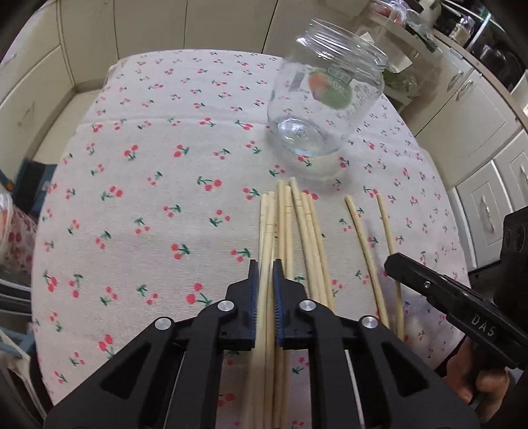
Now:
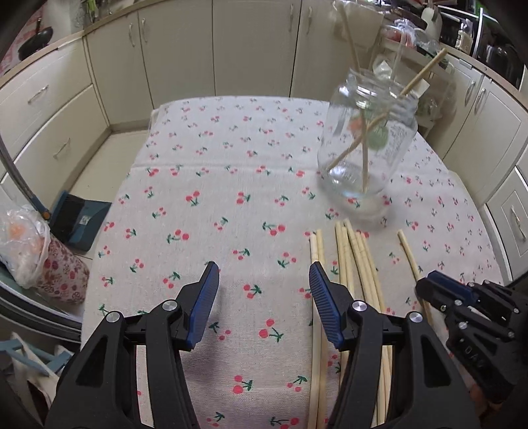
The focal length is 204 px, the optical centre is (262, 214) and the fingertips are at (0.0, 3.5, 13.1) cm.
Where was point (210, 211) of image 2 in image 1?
[146, 165]
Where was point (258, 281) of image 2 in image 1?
[187, 241]
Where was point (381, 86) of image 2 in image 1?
[347, 38]
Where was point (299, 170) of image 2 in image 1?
[246, 123]
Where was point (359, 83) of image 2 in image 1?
[321, 33]
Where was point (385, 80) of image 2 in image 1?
[356, 37]
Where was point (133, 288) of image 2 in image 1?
[70, 251]
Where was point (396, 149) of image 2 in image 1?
[359, 109]
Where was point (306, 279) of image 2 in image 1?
[240, 242]
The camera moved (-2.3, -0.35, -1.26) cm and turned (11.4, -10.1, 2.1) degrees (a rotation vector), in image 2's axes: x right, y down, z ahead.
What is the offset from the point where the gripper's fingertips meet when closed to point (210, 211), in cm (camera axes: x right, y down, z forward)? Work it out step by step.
In image 1: (146, 165)
Lens distortion: too large to triangulate
Depth by eye ≈ 17.4 cm
Right of the camera ≈ -4.6 cm
Down from the camera ≈ -0.3 cm
Offset = (right, down, depth) - fingertips = (-4.6, -0.3, 17.4) - (0.0, 3.5, 13.1) = (-4.6, -3.8, 4.3) cm
Between the fingers? no
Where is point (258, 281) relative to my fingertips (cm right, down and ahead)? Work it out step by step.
In image 1: (187, 241)
Lens distortion: too large to triangulate
Depth by eye ≈ 14.1 cm
Right of the camera ≈ -0.3 cm
Down from the camera ≈ 4.8 cm
Offset = (right, down, depth) - fingertips = (-0.3, 4.8, 14.1) - (0.0, 3.5, 13.1) = (-0.3, 1.3, 1.0) cm
Between the fingers? maybe
